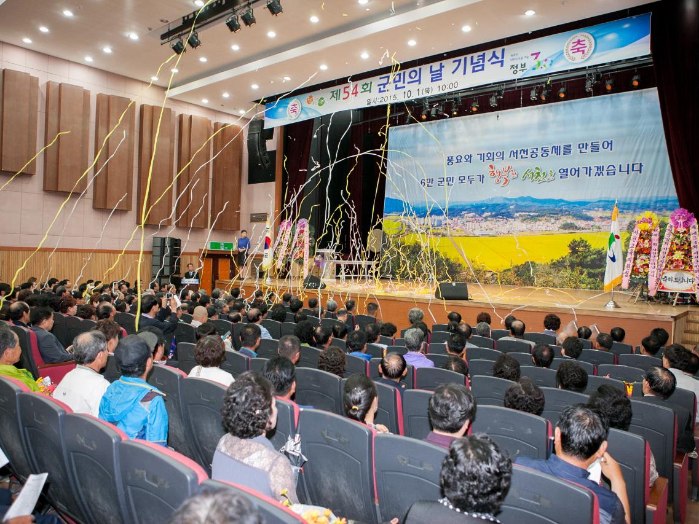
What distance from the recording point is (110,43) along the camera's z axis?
34.9 ft

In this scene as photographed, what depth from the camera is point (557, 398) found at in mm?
2846

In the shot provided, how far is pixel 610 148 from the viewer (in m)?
10.0

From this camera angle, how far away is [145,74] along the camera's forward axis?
12493mm

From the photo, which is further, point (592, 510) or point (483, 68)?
point (483, 68)

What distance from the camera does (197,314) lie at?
5198mm

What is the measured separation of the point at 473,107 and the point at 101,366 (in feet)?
32.1

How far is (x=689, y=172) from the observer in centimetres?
874

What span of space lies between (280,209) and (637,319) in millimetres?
9964

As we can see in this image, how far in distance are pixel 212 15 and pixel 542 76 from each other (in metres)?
6.38

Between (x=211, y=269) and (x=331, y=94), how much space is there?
6334 millimetres

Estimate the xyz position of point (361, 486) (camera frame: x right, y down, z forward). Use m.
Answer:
(0.05, 0.88, 1.94)

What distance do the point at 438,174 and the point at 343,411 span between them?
33.8 feet

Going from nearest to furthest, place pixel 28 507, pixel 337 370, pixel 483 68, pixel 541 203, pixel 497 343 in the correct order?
pixel 28 507 → pixel 337 370 → pixel 497 343 → pixel 483 68 → pixel 541 203

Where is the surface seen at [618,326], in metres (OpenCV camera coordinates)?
(3.86, 0.93, 7.12)

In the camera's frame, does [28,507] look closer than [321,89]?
Yes

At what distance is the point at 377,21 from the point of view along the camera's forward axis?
914cm

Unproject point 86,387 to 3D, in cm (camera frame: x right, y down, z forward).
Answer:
(-132, 63, 245)

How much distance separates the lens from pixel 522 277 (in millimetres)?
11210

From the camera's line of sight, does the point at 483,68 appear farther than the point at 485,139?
No

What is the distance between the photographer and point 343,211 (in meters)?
13.7

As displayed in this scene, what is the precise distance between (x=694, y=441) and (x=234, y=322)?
13.8ft

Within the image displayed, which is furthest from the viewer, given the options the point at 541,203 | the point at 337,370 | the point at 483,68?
the point at 541,203
